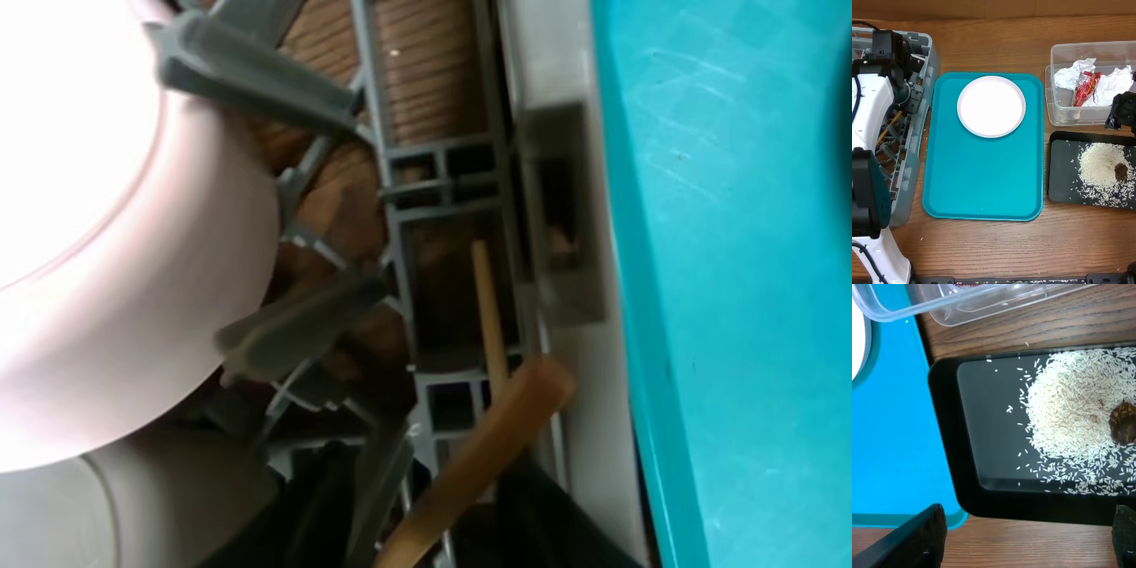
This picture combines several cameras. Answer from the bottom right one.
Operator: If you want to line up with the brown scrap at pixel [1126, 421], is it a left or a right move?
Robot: Easy: right.
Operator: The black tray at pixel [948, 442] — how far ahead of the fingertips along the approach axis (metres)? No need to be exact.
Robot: 0.18 metres from the fingertips.
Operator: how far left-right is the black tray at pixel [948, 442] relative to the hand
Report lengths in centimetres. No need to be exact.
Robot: Around 9 centimetres to the left.
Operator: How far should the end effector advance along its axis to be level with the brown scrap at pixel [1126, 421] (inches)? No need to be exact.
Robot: That'd be 6 inches.
